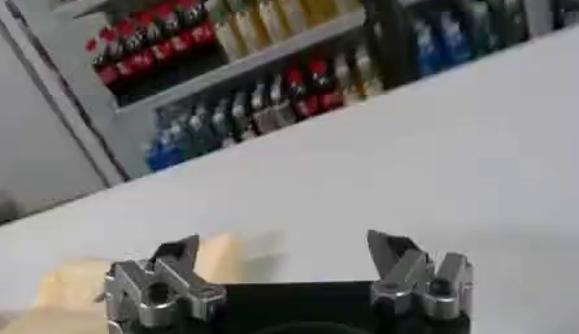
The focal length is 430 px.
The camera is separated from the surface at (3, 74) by 205.8 cm.
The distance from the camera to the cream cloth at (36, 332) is 40.6 cm.
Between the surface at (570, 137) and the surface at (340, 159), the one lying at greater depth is the surface at (340, 159).
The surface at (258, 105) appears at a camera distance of 138.6 cm.
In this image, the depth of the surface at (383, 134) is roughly 47.6 cm.
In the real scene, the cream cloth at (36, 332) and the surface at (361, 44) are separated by 125.9 cm, point to point.
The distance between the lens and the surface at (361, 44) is 142.4 cm.
